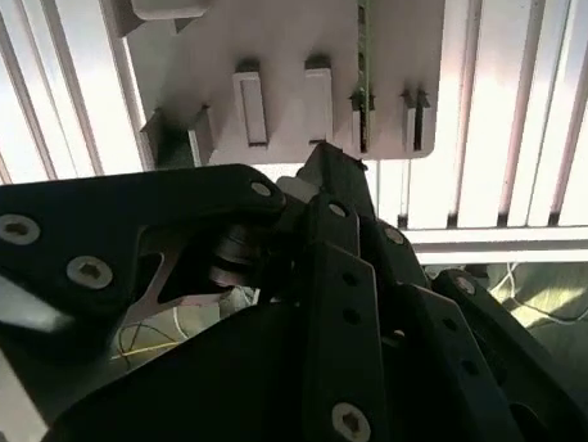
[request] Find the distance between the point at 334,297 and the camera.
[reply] approximately 89 millimeters
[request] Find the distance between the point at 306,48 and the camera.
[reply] approximately 329 millimeters
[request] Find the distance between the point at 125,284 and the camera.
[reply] approximately 77 millimeters
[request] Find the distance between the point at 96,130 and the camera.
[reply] approximately 380 millimeters
